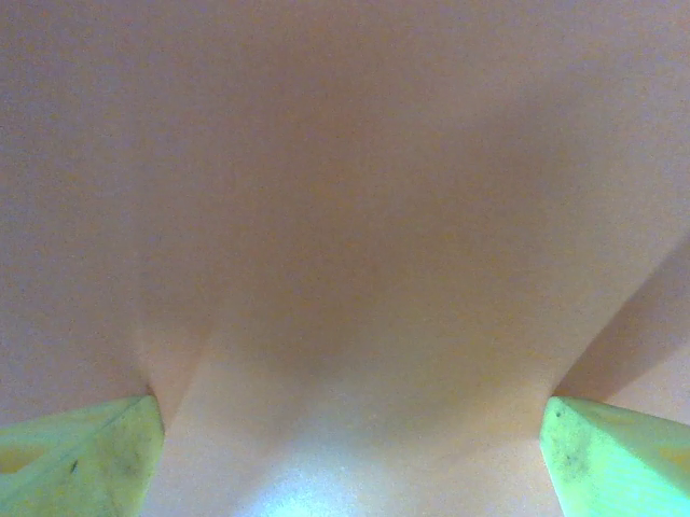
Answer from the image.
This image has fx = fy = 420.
<question>Tell me how far into the scene the spot at (122,92) sits, measured from the camera. Measure in centimeters.</question>
<answer>6.6 centimeters</answer>
<question>Give me the direct distance from the spot at (606,277) to the paper seen at (345,215). Measure in centimeters.</question>
<answer>5.0 centimeters</answer>
<question>From this vantage point, how far off is the paper seen at (345,215) in centimeters?</question>
<answer>7.4 centimeters</answer>
<question>Give the depth of the spot at (139,453) relative to the camera. Measure in centimeters.</question>
<answer>8.7 centimeters</answer>
<question>Need depth of the spot at (606,277) from the camera. Measure in centimeters.</question>
<answer>7.8 centimeters</answer>
<question>distance camera the spot at (414,393)
Measure in centimeters.</question>
<answer>9.0 centimeters</answer>
<question>What's the depth to the spot at (561,172) in centimeters?</question>
<answer>7.0 centimeters</answer>
